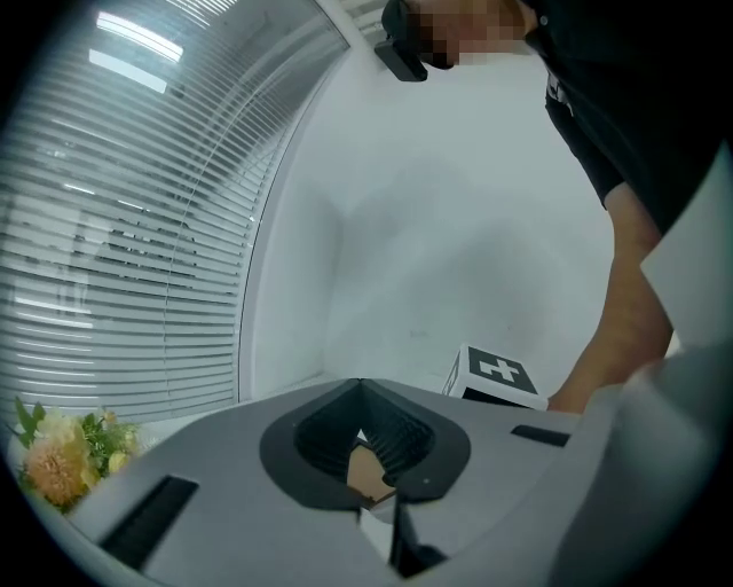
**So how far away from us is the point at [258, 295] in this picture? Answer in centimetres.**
37.8 cm

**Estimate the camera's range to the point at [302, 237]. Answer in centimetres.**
48.2 cm

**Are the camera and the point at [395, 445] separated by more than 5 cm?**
Yes

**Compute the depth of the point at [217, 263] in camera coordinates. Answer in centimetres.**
29.1 cm

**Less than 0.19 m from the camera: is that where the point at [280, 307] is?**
No

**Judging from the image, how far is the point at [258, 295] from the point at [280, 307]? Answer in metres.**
0.072 m

